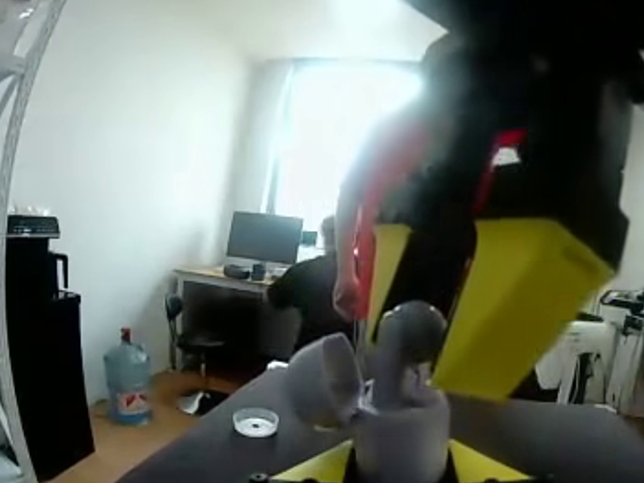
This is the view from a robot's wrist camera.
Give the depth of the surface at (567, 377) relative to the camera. ~1.02m
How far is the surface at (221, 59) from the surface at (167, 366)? ~2.14m
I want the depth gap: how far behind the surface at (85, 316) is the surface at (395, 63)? ~1.02m
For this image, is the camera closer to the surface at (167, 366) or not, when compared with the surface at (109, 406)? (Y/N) N
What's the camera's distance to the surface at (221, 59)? ~2.52m
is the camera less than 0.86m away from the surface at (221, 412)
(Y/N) Y
